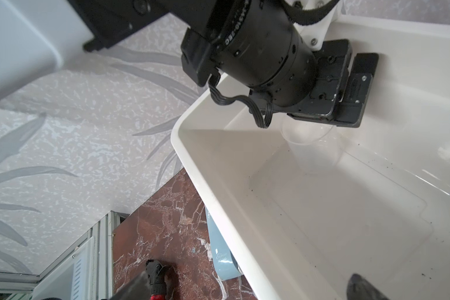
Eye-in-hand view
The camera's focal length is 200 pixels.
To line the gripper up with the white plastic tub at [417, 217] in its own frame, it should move 8.5 inches right and 2.8 inches down.
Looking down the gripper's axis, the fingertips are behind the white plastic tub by 5.1 inches.
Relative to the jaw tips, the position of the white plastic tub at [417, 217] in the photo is higher.
